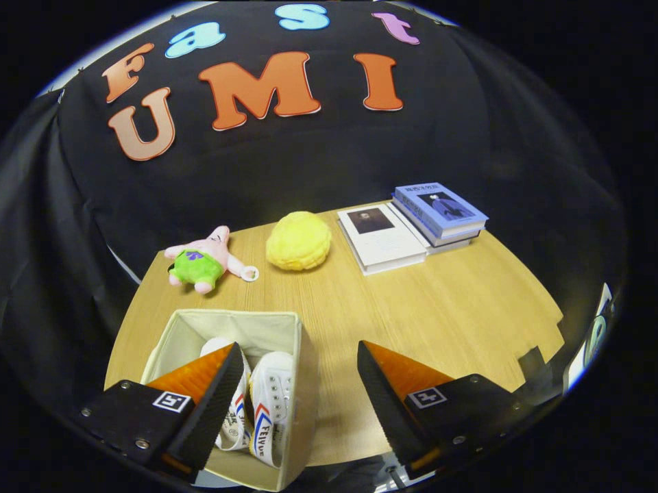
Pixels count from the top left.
Say whether the wooden bench at pixel (444, 308) is located less than 30 cm from the camera that shot this. no
what depth is the pink star-shaped plush toy at pixel (206, 259) at
Answer in a sentence. The scene depth at the pink star-shaped plush toy at pixel (206, 259) is 46 cm.
Estimate the distance from the camera to the yellow plush ball at pixel (299, 241). Answer in a sentence. The distance between the lens and the yellow plush ball at pixel (299, 241) is 48 cm.
